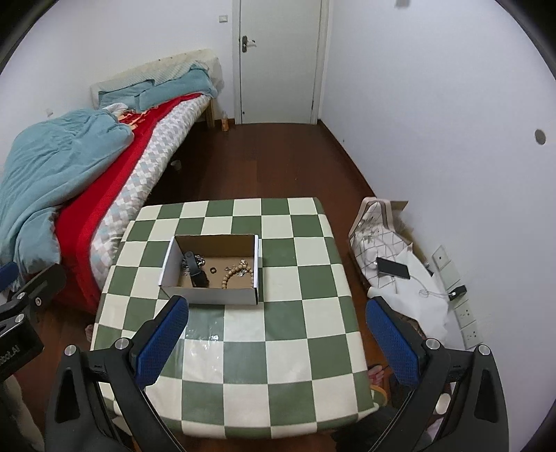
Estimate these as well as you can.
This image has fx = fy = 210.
the surface at (427,93) minus the surface at (287,255) depth (millimeters):
122
the surface at (216,99) minus the surface at (370,266) depth (millimeters):
1068
the surface at (190,79) minus the surface at (422,148) depth (millimeters):
698
distance from camera to the surface at (422,328) (millimeters):
502
measured distance the surface at (370,266) to the surface at (422,148) (millimeters):
570
d(the surface at (216,99), the surface at (190,79)) (millimeters):
428
true distance the surface at (287,255) to the surface at (427,93) (millimeters):
904
